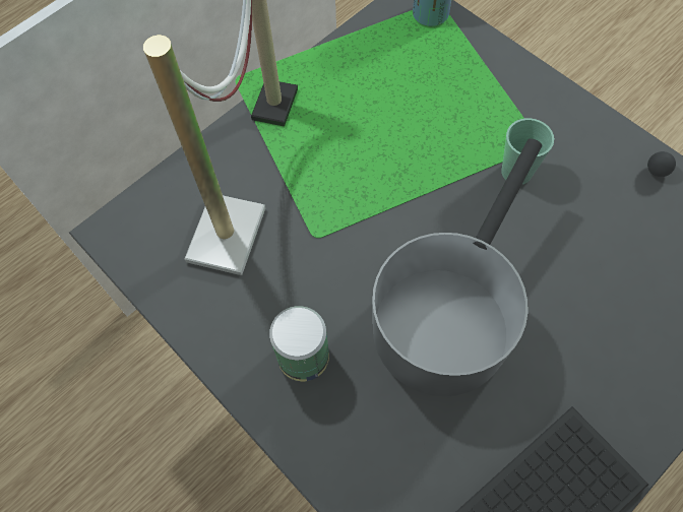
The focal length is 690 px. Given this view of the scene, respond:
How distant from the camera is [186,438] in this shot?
1.738m

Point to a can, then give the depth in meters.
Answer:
[300, 342], 0.891 meters

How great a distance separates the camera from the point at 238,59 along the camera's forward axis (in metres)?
0.953

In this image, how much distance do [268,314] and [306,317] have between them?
13.6 cm

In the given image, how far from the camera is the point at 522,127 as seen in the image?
1.066 metres

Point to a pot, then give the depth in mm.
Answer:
(452, 303), 1024 mm

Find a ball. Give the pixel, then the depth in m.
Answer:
(662, 164), 1.083 m

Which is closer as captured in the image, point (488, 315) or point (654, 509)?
point (488, 315)

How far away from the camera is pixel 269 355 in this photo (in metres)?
0.999

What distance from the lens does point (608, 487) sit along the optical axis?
2.945ft

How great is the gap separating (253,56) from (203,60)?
0.485ft

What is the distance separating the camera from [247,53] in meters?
0.986

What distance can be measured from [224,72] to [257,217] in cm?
54.4

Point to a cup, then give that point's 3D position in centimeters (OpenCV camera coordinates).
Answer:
(518, 140), at (27.6, -18.0, 109.1)

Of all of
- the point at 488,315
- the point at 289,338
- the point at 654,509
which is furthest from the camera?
the point at 654,509

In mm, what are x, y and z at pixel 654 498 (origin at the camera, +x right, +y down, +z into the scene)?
(735, 571, 1660)

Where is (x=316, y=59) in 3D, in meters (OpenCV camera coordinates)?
(-0.045, -0.350, 1.233)

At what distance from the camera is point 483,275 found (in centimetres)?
101.0

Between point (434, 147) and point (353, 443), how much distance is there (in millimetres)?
497

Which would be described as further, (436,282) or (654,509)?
(654,509)

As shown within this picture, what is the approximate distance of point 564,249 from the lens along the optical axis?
3.489 ft
